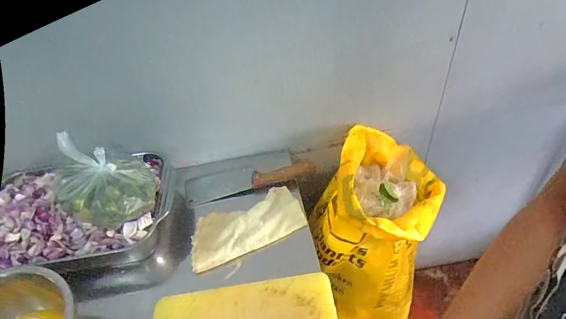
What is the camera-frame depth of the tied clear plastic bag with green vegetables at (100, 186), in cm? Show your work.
Opposite edges: (57, 170), (155, 204)
Actual size parallel to the image plane: about 19.3 cm
Apparent size = sqrt((155 - 57)^2 + (204 - 170)^2) = 104 px
Focal length: about 350 px
Depth = focal length * actual size / apparent size = 350 * 19.3 / 104 = 65.0 cm
